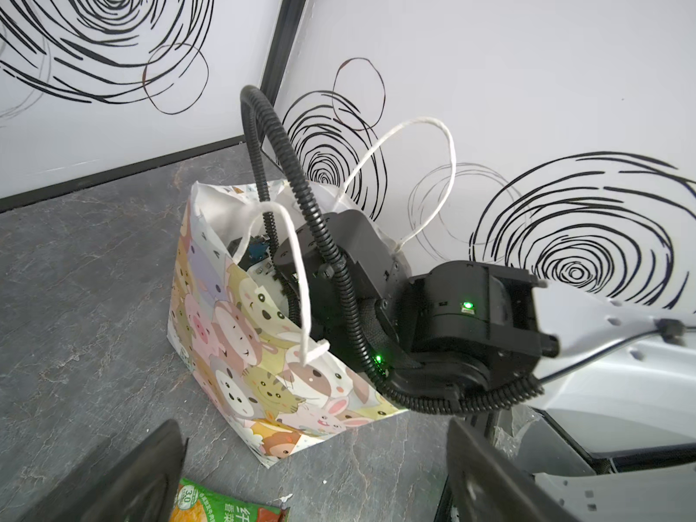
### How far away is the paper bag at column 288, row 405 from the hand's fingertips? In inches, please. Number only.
6.1

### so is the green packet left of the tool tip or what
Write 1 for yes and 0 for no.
1

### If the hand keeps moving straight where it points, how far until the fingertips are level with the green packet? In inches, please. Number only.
3.9

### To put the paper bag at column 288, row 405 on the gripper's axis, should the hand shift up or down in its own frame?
down

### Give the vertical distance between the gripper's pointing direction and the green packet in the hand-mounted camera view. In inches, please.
9.9 down

